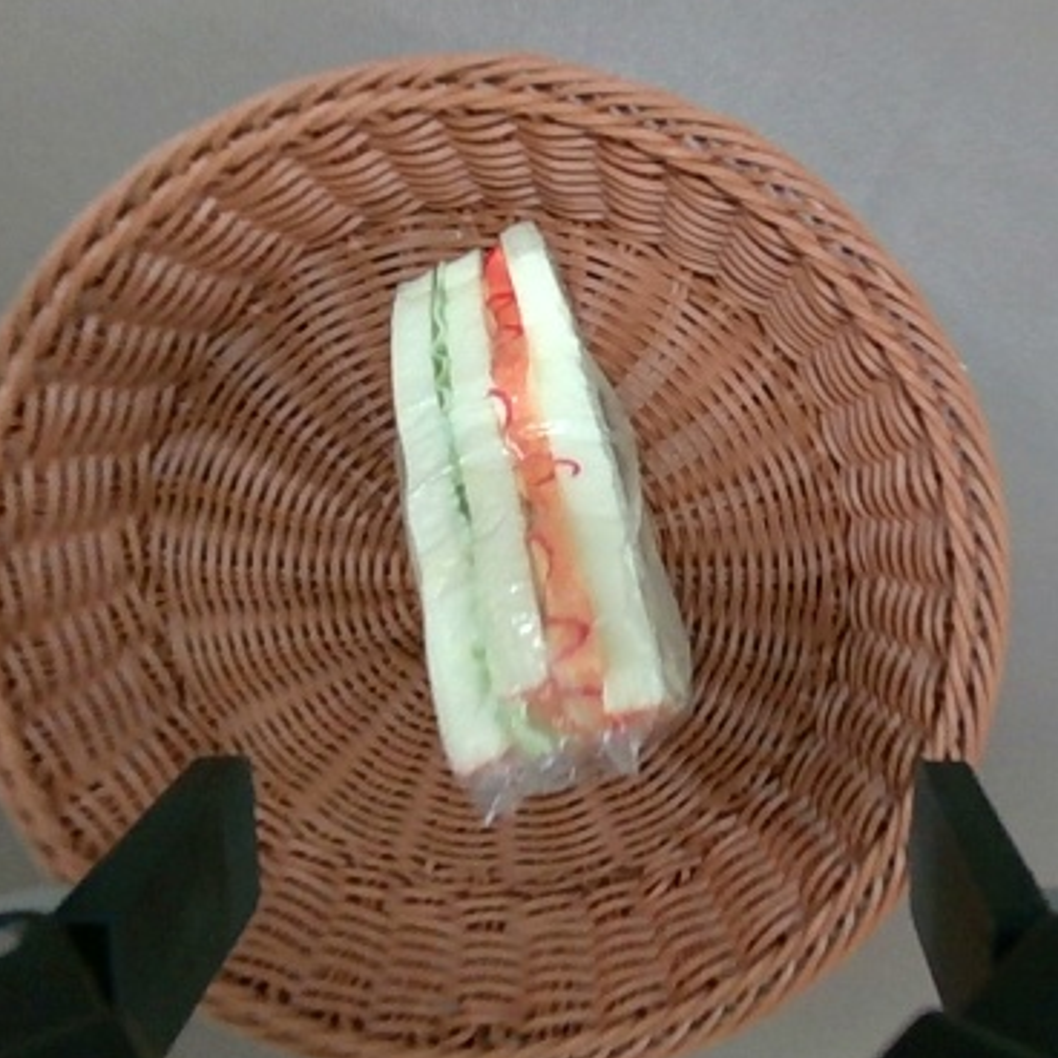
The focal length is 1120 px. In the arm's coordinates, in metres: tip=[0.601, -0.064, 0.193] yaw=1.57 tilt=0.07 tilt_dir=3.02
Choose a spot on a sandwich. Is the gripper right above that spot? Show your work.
Sandwich: pixel (533, 518)
Going straight down, the gripper lands at: (613, 632)
Offset right in the image ≈ -0.018 m
Offset up in the image ≈ 0.021 m
Image right, in the arm's axes = (cos(yaw), sin(yaw)) = (cos(1.57), sin(1.57)) = (0.001, 1.000)
Image up, in the arm's axes = (-sin(yaw), cos(yaw)) = (-1.000, 0.001)
Move = offset right · image right + offset up · image up = -0.018 · (0.001, 1.000) + 0.021 · (-1.000, 0.001) = (-0.021, -0.018) m
New position = tip + move = (0.601, -0.064) + (-0.021, -0.018) = (0.580, -0.082) m
Distance to move = √((-0.021)² + (-0.018)²) = 0.028 m
Lined up (within 0.02 m)? 0.028 ≥ 0.02, so no
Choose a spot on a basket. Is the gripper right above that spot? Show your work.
Basket: pixel (125, 320)
Going straight down, the gripper lands at: (613, 632)
Offset right in the image ≈ -0.140 m
Offset up in the image ≈ 0.066 m
Image right, in the arm's axes = (cos(yaw), sin(yaw)) = (cos(1.57), sin(1.57)) = (0.001, 1.000)
Image up, in the arm's axes = (-sin(yaw), cos(yaw)) = (-1.000, 0.001)
Move = offset right · image right + offset up · image up = -0.140 · (0.001, 1.000) + 0.066 · (-1.000, 0.001) = (-0.066, -0.140) m
New position = tip + move = (0.601, -0.064) + (-0.066, -0.140) = (0.535, -0.204) m
Distance to move = √((-0.066)² + (-0.140)²) = 0.155 m
Lined up (within 0.02 m)? 0.155 ≥ 0.02, so no
